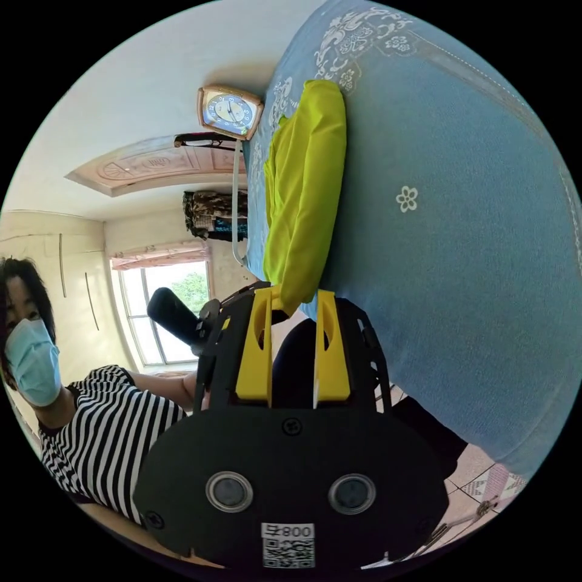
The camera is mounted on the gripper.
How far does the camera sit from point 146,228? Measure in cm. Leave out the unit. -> 205.4
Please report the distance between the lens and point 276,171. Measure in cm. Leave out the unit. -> 26.1
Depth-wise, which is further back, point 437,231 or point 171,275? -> point 171,275
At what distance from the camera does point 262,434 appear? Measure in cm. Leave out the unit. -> 4.2
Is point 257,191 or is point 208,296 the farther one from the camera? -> point 208,296
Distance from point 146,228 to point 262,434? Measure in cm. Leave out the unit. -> 334.1
